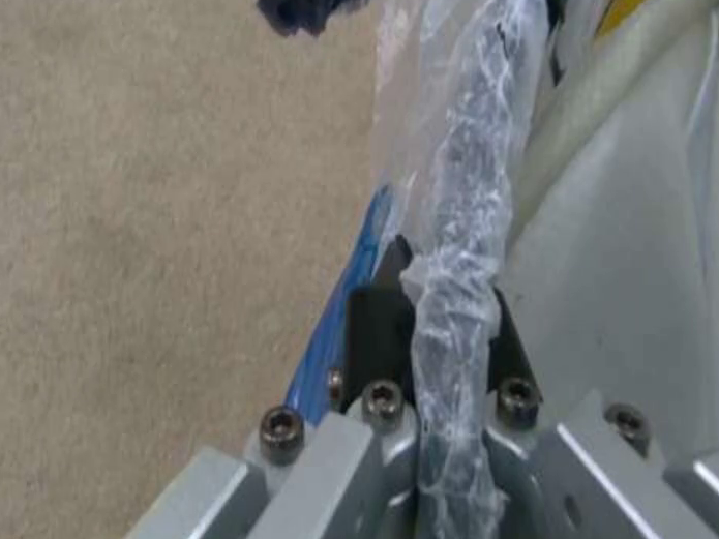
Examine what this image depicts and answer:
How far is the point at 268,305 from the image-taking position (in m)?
0.466

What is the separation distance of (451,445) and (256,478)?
35 mm

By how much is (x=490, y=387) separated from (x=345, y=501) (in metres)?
0.039

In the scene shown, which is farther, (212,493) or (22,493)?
(22,493)

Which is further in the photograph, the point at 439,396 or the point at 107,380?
the point at 107,380

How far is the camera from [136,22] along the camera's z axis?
1.791ft

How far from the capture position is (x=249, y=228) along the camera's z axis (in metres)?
0.491

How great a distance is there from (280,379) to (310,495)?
37.7cm

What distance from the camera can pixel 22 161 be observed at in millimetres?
461

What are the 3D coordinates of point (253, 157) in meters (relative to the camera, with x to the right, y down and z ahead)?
(-0.109, -0.087, 0.524)

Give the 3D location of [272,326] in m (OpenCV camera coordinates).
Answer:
(-0.079, 0.039, 0.460)

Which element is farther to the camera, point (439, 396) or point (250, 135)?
point (250, 135)

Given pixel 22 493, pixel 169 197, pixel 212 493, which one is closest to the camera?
pixel 212 493

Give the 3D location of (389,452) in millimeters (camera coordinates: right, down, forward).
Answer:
(5, 24, 89)

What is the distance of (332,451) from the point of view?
8.1cm

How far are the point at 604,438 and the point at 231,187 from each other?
1.507ft

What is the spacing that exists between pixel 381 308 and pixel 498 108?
39 mm

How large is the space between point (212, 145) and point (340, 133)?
136 millimetres

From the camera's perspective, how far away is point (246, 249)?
0.482 metres

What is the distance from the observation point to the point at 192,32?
55.9 centimetres

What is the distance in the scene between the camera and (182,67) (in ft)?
1.761

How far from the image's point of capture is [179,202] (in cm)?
47.7

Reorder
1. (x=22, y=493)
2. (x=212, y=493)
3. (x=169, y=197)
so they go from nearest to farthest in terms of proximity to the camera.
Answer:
(x=212, y=493)
(x=22, y=493)
(x=169, y=197)
